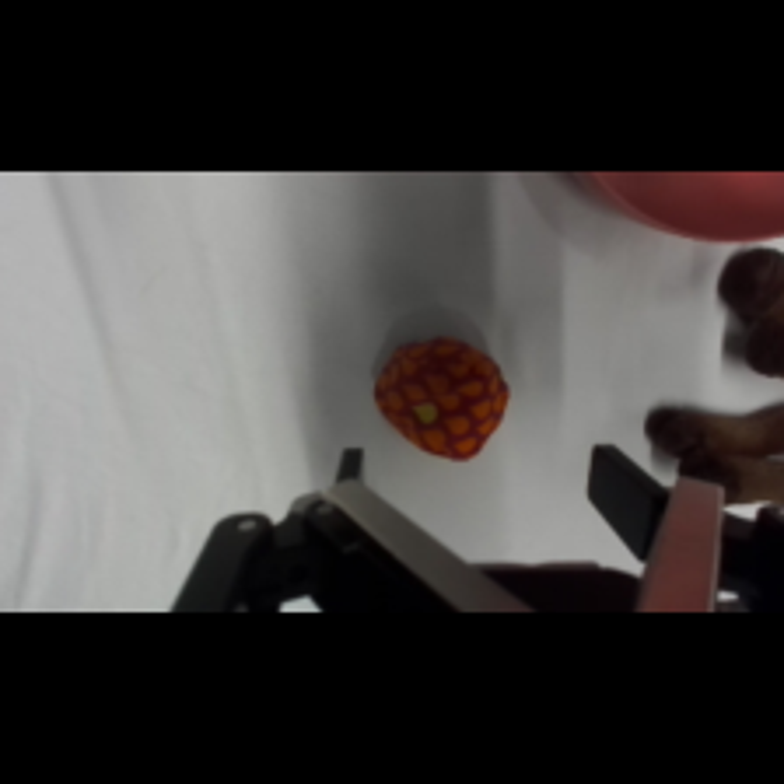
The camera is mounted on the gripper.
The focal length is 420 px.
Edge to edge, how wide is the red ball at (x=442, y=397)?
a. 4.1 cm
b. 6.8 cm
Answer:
b
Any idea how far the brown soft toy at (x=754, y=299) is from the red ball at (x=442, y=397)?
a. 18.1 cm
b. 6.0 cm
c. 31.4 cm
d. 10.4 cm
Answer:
a
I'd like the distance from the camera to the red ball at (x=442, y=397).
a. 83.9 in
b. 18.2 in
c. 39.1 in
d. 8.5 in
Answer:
d
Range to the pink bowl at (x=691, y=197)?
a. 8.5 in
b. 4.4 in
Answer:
a
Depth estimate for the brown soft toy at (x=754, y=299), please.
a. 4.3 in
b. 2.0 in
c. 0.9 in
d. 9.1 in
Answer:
d
